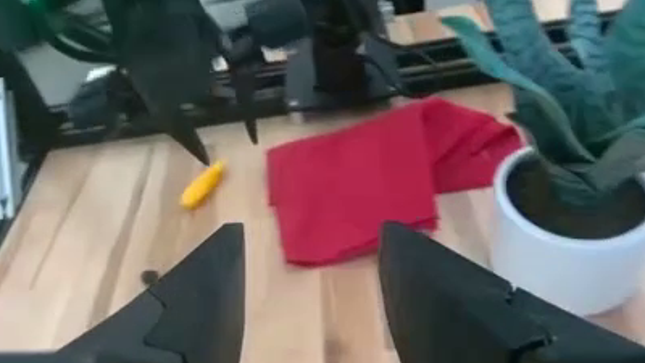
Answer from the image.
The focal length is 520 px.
**Question:** At what distance from the camera does pixel (352, 271) appear (centimeters)? Round it. Answer in a sentence.
**Answer:** I'd say 43cm.

**Question:** What's the z-distance of pixel (54, 342) from the camera (centimeters)? Round it. Tell me briefly.
**Answer:** About 41cm.

**Question:** Is it pixel (276, 58) or pixel (590, 41) that's closer to the camera? Tell me briefly.
**Answer:** Pixel (590, 41), it seems.

**Question:** Compared with pixel (550, 66), is pixel (391, 139) farther from the camera? Reply YES or NO.
**Answer:** YES

**Question:** What depth does the camera see pixel (623, 229) at (centimeters)? Round it. Tell me briefly.
**Answer:** About 34cm.

